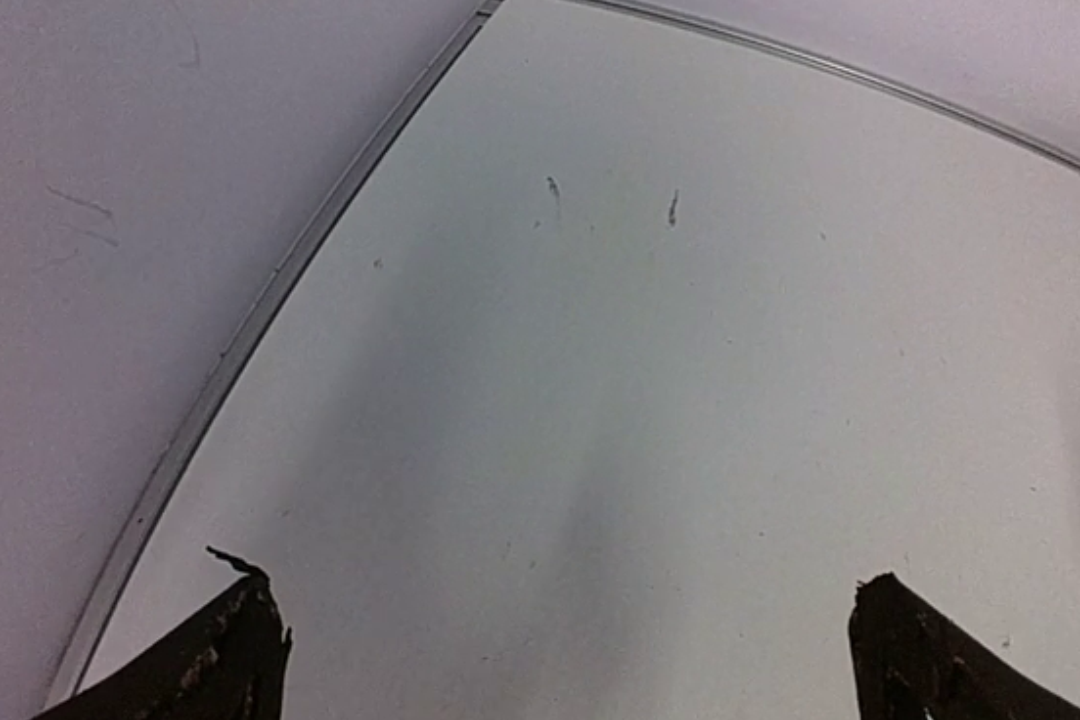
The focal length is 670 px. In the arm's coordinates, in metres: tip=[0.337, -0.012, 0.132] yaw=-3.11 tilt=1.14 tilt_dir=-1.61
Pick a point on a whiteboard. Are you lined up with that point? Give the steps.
Whiteboard: pixel (689, 333)
Spot straight below the gripper: (520, 688)
Error right in the picture ≈ 0.071 m
Error up in the picture ≈ 0.153 m
Picture right, in the arm's axes = (cos(yaw), sin(yaw)) = (cos(-3.11), sin(-3.11)) = (-1.000, -0.032)
Picture up, in the arm's axes = (-sin(yaw), cos(yaw)) = (0.032, -1.000)
Move = error right * picture right + error up * picture up = 0.071 * (-1.000, -0.032) + 0.153 * (0.032, -1.000) = (-0.066, -0.155) m
Target = tip + move = (0.337, -0.012) + (-0.066, -0.155) = (0.271, -0.167) m
Length of the move = sqrt((-0.066)^2 + (-0.155)^2) = 0.168 m
Lined up (within 0.02 m)? 0.168 >= 0.02, so no
